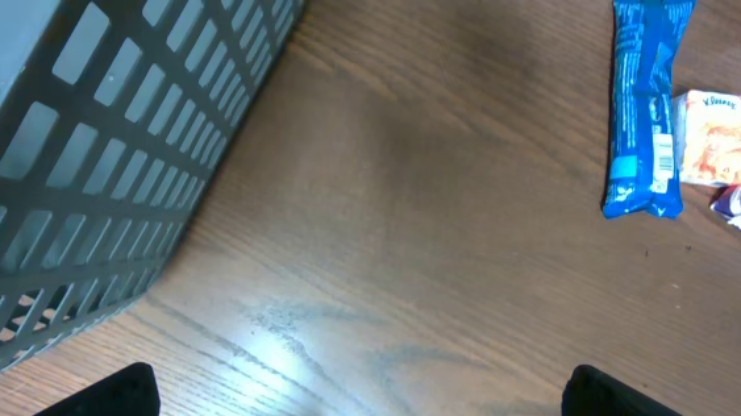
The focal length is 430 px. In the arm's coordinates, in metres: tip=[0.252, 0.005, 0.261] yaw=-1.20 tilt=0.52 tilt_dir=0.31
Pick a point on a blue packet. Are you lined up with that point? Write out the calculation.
Blue packet: pixel (652, 20)
Where the gripper would land: (345, 298)
Error right in the image ≈ 0.256 m
Error up in the image ≈ 0.237 m
Image right, in the arm's axes = (cos(yaw), sin(yaw)) = (cos(-1.20), sin(-1.20)) = (0.362, -0.932)
Image up, in the arm's axes = (-sin(yaw), cos(yaw)) = (0.932, 0.362)
Move = error right · image right + error up · image up = 0.256 · (0.362, -0.932) + 0.237 · (0.932, 0.362) = (0.314, -0.153) m
Target = tip + move = (0.252, 0.005) + (0.314, -0.153) = (0.566, -0.148) m
Length of the move = √(0.314² + (-0.153)²) = 0.349 m
Lined up (within 0.02 m)? 0.349 ≥ 0.02, so no
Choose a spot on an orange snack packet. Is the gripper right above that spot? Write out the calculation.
Orange snack packet: pixel (711, 113)
Where the gripper would land: (345, 298)
Error right in the image ≈ 0.302 m
Error up in the image ≈ 0.156 m
Image right, in the arm's axes = (cos(yaw), sin(yaw)) = (cos(-1.20), sin(-1.20)) = (0.362, -0.932)
Image up, in the arm's axes = (-sin(yaw), cos(yaw)) = (0.932, 0.362)
Move = error right · image right + error up · image up = 0.302 · (0.362, -0.932) + 0.156 · (0.932, 0.362) = (0.255, -0.225) m
Target = tip + move = (0.252, 0.005) + (0.255, -0.225) = (0.507, -0.220) m
Length of the move = √(0.255² + (-0.225)²) = 0.340 m
Lined up (within 0.02 m)? 0.340 ≥ 0.02, so no
